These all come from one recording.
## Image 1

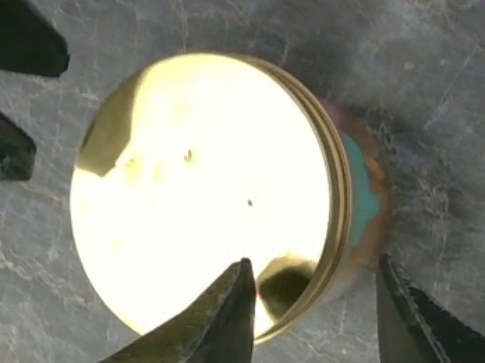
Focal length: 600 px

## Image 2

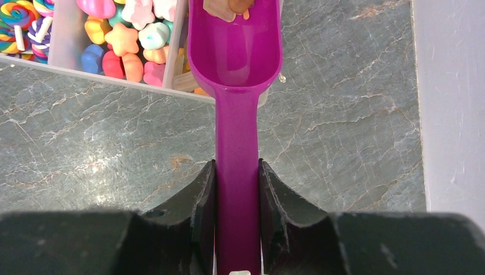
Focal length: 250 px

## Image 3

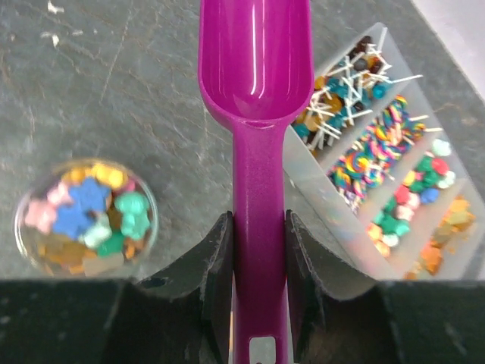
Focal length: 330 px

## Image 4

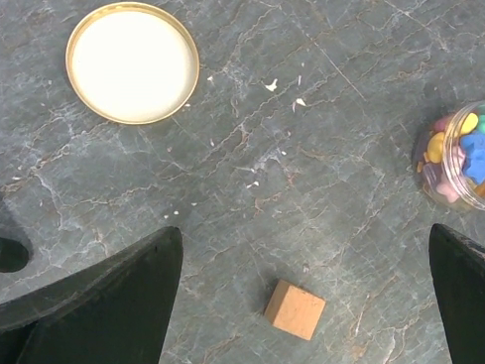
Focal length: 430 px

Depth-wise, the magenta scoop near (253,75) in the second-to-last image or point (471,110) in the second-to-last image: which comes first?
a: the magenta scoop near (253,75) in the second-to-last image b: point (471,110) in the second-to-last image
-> a
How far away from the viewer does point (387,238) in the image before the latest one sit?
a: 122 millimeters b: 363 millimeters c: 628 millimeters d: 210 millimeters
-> b
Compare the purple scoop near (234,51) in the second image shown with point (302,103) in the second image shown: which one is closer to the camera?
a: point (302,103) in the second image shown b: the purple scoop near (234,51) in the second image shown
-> b
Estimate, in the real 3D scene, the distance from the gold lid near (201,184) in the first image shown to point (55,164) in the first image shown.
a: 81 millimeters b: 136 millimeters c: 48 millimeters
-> b
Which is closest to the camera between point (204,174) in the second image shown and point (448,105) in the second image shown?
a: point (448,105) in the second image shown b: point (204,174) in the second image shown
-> b
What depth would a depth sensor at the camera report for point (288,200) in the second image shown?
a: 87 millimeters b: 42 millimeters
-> a
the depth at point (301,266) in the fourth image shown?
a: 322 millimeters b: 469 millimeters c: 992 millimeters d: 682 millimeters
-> a
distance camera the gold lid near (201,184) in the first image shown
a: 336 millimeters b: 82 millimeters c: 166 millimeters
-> c
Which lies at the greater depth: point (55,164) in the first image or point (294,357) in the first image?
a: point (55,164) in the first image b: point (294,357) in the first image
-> a
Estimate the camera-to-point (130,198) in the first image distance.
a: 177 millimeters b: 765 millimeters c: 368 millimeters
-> a
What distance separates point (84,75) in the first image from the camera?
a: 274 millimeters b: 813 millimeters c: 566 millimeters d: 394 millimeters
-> a
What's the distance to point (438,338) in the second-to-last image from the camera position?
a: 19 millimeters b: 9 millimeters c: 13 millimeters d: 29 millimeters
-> d
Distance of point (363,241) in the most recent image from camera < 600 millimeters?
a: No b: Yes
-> b
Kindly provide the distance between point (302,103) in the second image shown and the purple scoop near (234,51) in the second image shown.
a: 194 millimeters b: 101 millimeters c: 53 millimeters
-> b
